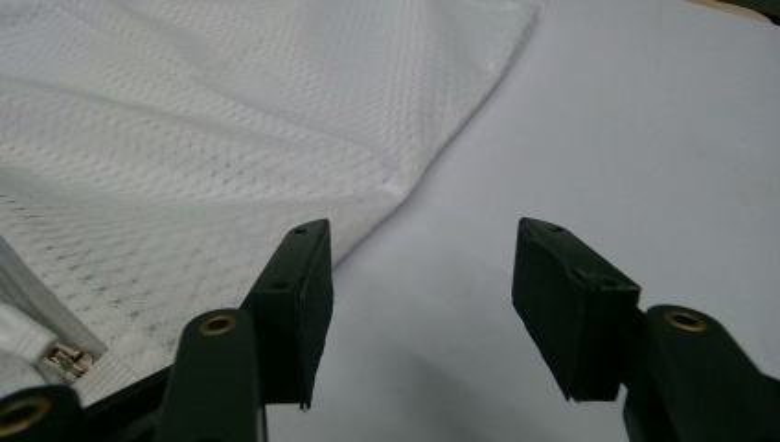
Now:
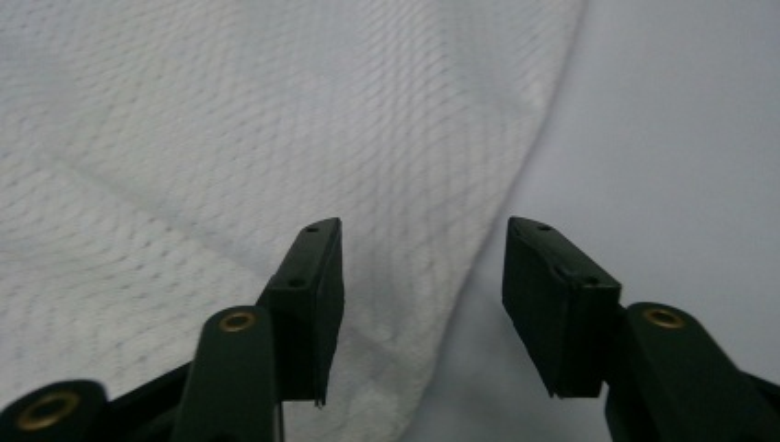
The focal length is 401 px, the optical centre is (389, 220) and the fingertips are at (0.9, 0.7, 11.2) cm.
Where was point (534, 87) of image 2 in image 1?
[491, 63]
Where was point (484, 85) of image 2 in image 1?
[460, 64]
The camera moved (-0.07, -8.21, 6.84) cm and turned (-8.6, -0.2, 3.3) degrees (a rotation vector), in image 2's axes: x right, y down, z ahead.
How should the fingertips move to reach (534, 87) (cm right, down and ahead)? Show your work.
In image 1: (491, 63)
Lens distortion: small
With the camera's turn undone = (491, 63) rotated by (8.6, 0.2, -3.3) degrees = (489, -18)
Disparity in y = -18 - 87 = -105 px
Pixels from centre = -18 - 220 = -238 px
Depth = (focal length * move down - pixels from centre * move ahead) / disparity = (401 * (-8.21) - (-238) * 6.84) / (-105) = (-3292.21 - (-1627.92)) / (-105) = -1664.29 / (-105) = 15.9 cm
Right of the camera = (x - centre x) * depth / focal length = (534 - 389) * 15.9 / 401 = 5.7 cm
Down from the camera = (y - centre y) * depth / focal length = (87 - 220) * 15.9 / 401 = -5.3 cm
From the fingertips = (right, down, depth) - fingertips = (5.7, -5.3, 15.9) - (0.9, 0.7, 11.2) = (4.8, -6.0, 4.7) cm
Is that point where the fingertips would close? no
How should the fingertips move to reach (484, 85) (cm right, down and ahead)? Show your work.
In image 1: (460, 64)
Lens distortion: small
With the camera's turn undone = (460, 64) rotated by (8.6, 0.2, -3.3) degrees = (455, -15)
Disparity in y = -15 - 85 = -100 px
Pixels from centre = -15 - 220 = -235 px
Depth = (focal length * move down - pixels from centre * move ahead) / disparity = (401 * (-8.21) - (-235) * 6.84) / (-100) = (-3292.21 - (-1607.4)) / (-100) = -1684.81 / (-100) = 16.8 cm
Right of the camera = (x - centre x) * depth / focal length = (484 - 389) * 16.8 / 401 = 4.0 cm
Down from the camera = (y - centre y) * depth / focal length = (85 - 220) * 16.8 / 401 = -5.7 cm
From the fingertips = (right, down, depth) - fingertips = (4.0, -5.7, 16.8) - (0.9, 0.7, 11.2) = (3.1, -6.4, 5.6) cm
Is that point where the fingertips would close? no
